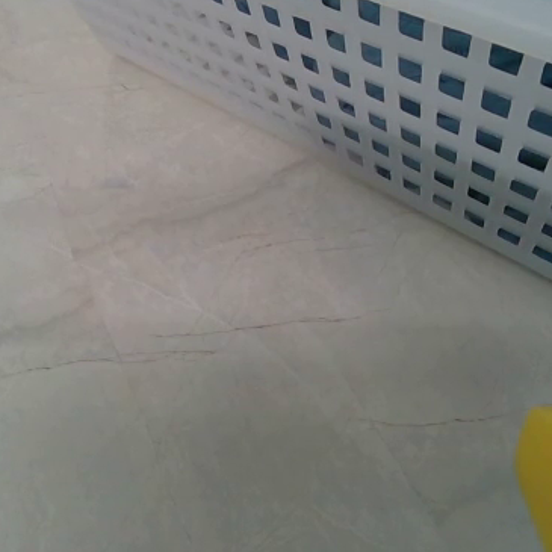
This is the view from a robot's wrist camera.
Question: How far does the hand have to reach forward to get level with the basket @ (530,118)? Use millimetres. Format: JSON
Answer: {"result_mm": 64}

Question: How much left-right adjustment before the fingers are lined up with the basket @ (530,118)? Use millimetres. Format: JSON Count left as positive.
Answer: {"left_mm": -72}

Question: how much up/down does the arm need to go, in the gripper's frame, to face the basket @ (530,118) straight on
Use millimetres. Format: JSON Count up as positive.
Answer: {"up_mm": 33}

